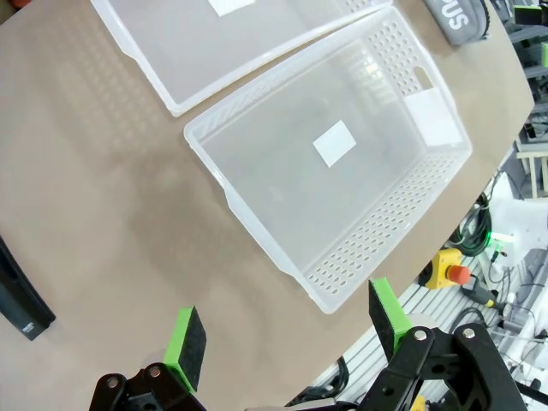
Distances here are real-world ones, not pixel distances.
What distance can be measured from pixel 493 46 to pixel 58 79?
76.8cm

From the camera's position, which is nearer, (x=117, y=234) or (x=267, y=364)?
(x=117, y=234)

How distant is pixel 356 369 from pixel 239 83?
1.847 ft

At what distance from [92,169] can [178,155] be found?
0.295ft

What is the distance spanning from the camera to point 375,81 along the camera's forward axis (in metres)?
0.371

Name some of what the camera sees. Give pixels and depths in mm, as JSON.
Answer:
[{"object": "black stapler", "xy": [22, 299], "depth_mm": 219}]

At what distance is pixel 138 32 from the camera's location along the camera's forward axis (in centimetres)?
26.8

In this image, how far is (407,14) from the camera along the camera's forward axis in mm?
393

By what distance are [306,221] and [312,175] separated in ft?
0.170

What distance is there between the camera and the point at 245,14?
1.003ft

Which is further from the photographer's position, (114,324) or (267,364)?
(267,364)

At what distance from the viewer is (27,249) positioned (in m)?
0.245

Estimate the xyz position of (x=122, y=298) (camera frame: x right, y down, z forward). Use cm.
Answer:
(-15.7, 9.0, 28.5)

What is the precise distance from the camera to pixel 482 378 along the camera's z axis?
69mm

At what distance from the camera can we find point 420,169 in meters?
0.384

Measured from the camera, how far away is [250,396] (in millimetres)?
341

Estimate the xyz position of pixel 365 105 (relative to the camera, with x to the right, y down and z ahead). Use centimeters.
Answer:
(11.3, -13.2, 36.8)

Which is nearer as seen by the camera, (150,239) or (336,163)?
(150,239)
